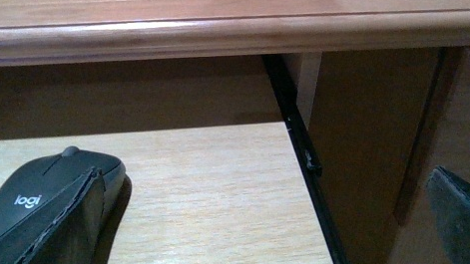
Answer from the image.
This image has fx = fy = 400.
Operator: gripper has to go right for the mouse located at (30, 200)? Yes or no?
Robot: No
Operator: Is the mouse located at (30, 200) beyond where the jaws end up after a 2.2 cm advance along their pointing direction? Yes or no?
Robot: Yes
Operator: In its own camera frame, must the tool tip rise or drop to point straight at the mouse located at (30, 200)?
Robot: down
